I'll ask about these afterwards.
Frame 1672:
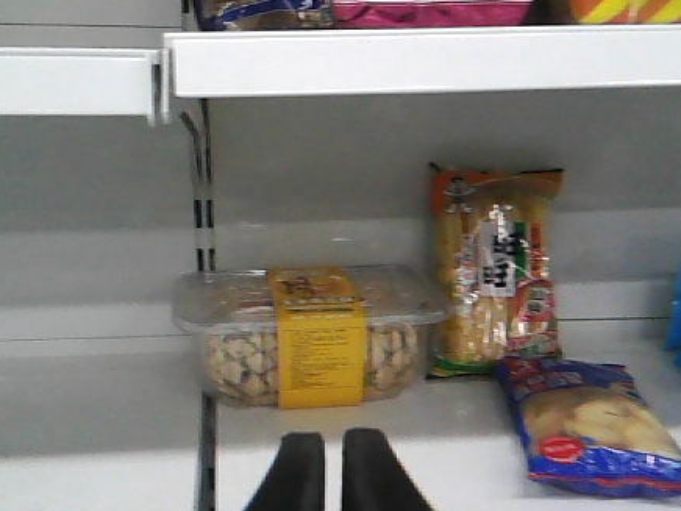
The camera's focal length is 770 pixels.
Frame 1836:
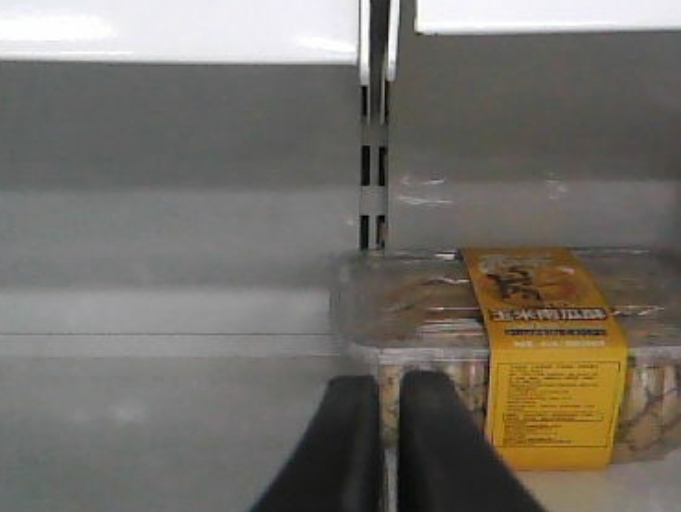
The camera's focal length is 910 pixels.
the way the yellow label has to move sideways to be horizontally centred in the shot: left.
